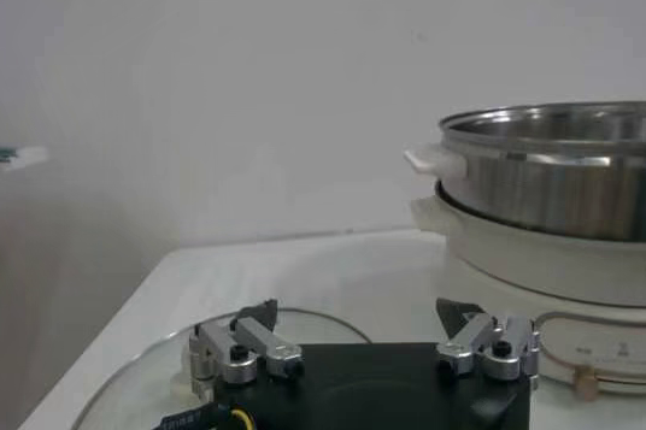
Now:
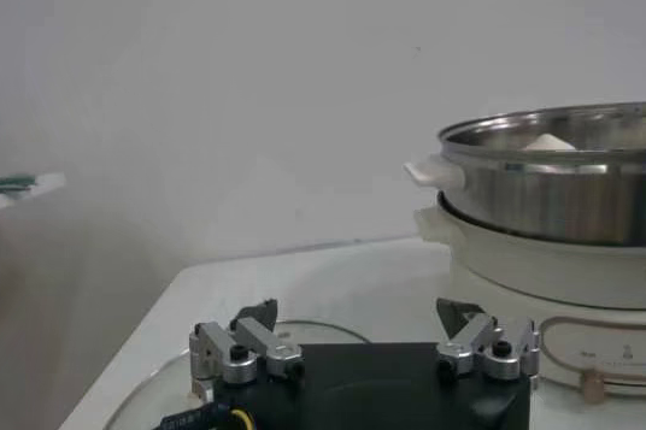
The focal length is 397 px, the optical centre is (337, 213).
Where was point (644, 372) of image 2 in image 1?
[638, 370]
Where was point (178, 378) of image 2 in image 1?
[162, 363]
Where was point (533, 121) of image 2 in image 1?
[534, 115]
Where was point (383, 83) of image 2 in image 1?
[383, 71]
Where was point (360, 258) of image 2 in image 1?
[352, 248]
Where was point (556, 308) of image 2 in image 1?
[553, 304]
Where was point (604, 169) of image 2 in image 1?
[607, 161]
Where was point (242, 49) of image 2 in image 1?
[240, 28]
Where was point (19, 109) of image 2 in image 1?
[1, 78]
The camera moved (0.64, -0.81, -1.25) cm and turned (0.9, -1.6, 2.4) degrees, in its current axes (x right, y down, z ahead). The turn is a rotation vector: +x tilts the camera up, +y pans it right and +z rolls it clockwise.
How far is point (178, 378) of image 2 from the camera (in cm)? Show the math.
In image 1: (162, 363)
Lens distortion: small
With the camera's turn undone = (162, 363) rotated by (-0.9, 1.6, -2.4) degrees = (181, 375)
Parallax in x = 181 - 178 = 3 px, too small to triangulate
Depth by eye ≈ 43.6 cm
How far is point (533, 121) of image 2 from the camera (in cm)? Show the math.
In image 1: (534, 115)
Lens distortion: small
With the camera's turn undone = (534, 115) rotated by (-0.9, 1.6, -2.4) degrees = (543, 112)
Parallax in x = 543 - 533 = 10 px
Pixels from centre = 543 - 337 = 206 px
Depth = (focal length × move right - pixels from centre × move ahead) / parallax = (397 × 0.64 - 206 × (-1.25)) / 10 = (254.08 - (-257.5)) / 10 = 511.58 / 10 = 51.2 cm
